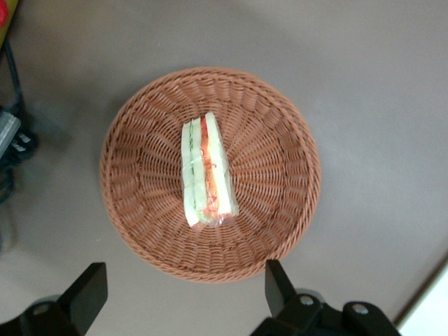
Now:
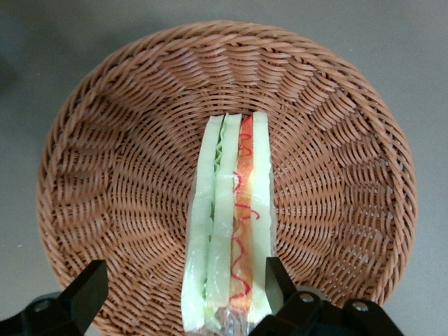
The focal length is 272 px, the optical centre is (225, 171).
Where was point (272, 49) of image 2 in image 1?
[202, 78]
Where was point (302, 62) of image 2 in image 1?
[220, 79]
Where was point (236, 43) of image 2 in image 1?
[182, 81]
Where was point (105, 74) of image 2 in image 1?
[121, 120]
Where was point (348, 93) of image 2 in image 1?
[250, 87]
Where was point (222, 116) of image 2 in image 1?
[190, 122]
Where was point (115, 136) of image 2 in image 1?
[135, 153]
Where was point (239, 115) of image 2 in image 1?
[199, 118]
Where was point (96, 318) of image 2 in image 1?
[155, 261]
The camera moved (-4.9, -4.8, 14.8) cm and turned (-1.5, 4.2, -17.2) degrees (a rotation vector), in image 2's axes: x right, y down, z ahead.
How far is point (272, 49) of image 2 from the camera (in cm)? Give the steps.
In image 1: (202, 78)
Lens distortion: small
Corrected for the turn = (202, 78) rotated by (1.5, -4.2, 17.2) degrees = (212, 64)
Disparity in x = 212 − 272 = -60 px
Pixels from centre = 212 − 225 = -13 px
Depth = (focal length × move right − pixels from centre × move ahead) ÷ disparity = (272 × (-4.9) − (-13) × 14.8) ÷ (-60) = (-1332.8 − (-192.4)) ÷ (-60) = -1140.4 ÷ (-60) = 19.0 cm
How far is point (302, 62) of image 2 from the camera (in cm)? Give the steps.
In image 1: (220, 79)
Lens distortion: small
Corrected for the turn = (220, 79) rotated by (1.5, -4.2, 17.2) degrees = (229, 71)
Disparity in x = 229 − 302 = -73 px
Pixels from centre = 229 − 225 = 4 px
Depth = (focal length × move right − pixels from centre × move ahead) ÷ disparity = (272 × (-4.9) − 4 × 14.8) ÷ (-73) = (-1332.8 − 59.2) ÷ (-73) = -1392 ÷ (-73) = 19.1 cm
